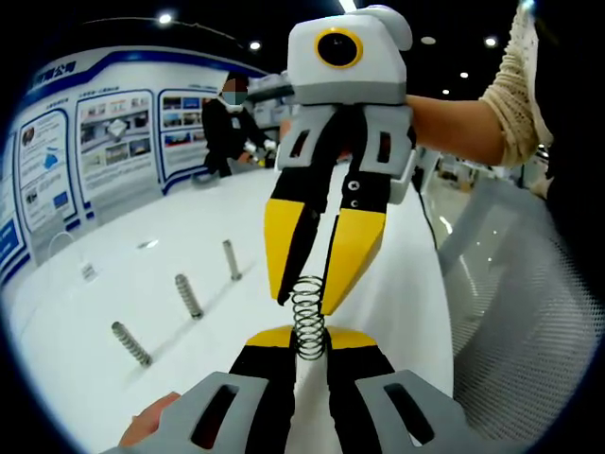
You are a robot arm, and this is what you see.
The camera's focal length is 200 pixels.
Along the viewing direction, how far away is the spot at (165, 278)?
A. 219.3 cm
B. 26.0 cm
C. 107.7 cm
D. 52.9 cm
B
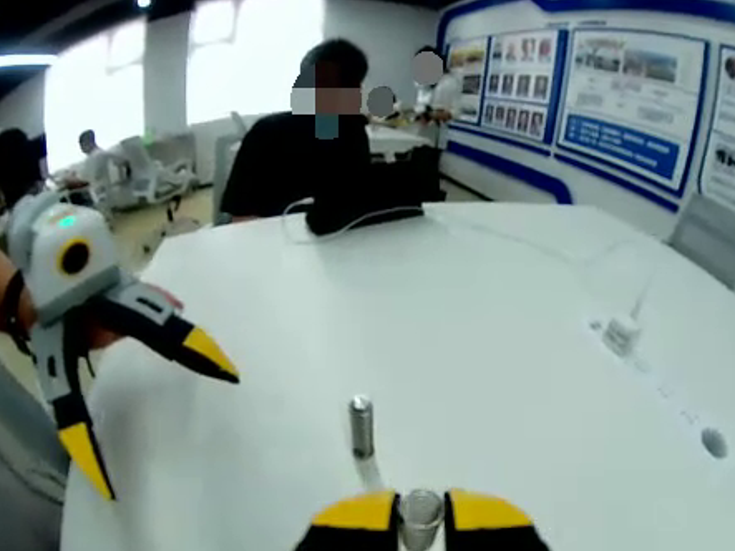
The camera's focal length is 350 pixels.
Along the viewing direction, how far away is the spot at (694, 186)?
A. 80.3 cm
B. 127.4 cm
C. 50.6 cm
B
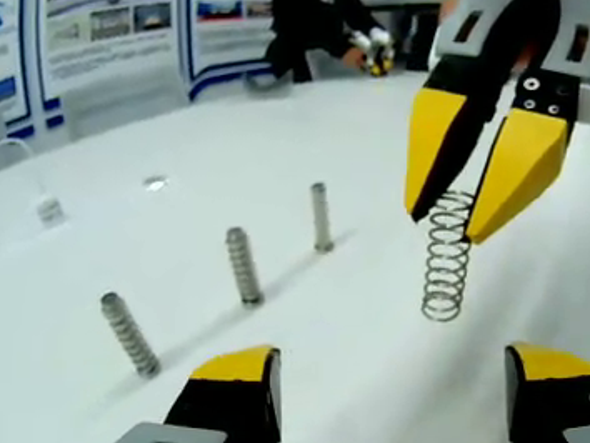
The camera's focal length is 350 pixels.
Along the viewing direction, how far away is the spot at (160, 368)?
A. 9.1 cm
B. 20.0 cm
B
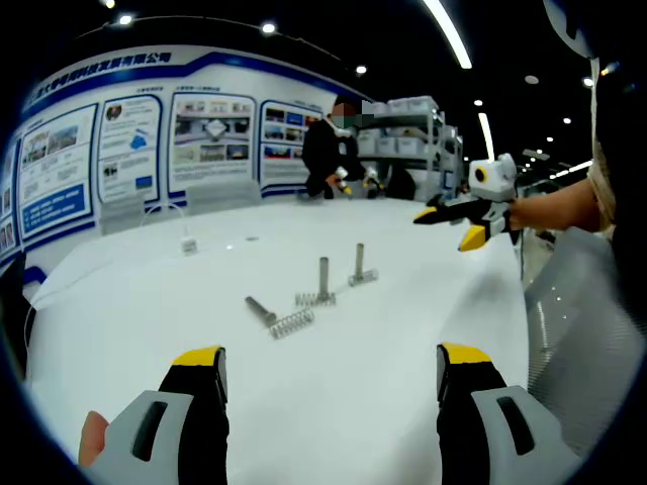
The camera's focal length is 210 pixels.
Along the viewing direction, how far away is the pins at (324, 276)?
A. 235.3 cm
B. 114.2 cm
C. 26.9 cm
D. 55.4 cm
C
